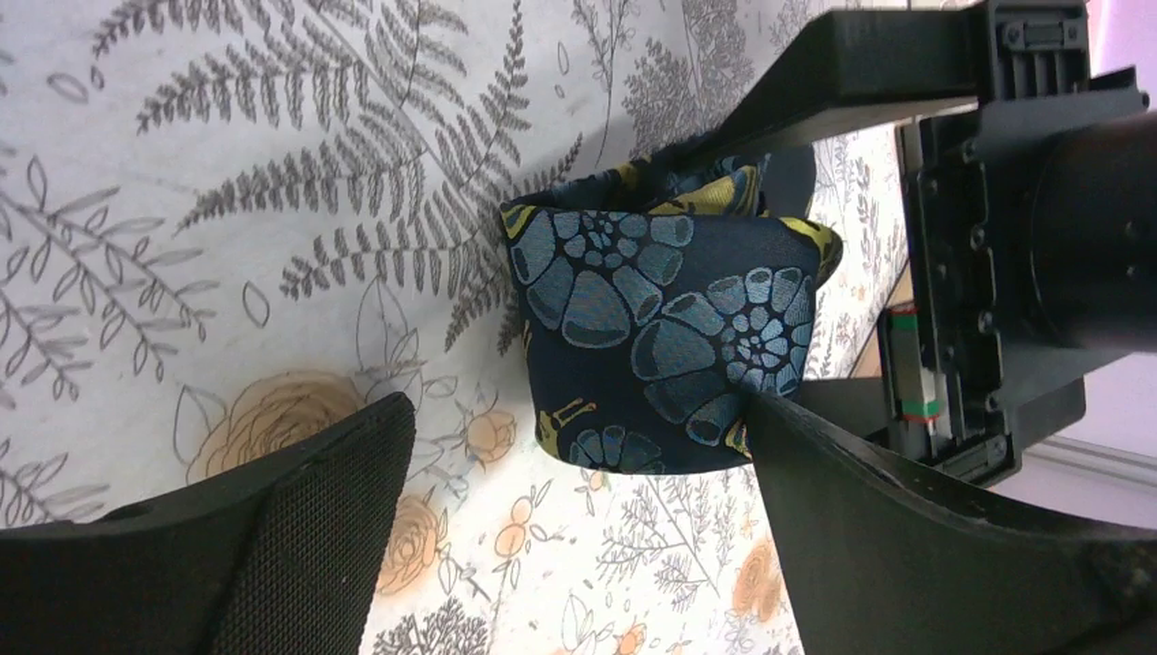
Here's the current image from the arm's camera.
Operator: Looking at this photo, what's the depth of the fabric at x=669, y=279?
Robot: About 5.6 inches from the camera.
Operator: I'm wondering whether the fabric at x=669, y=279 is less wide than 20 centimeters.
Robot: Yes
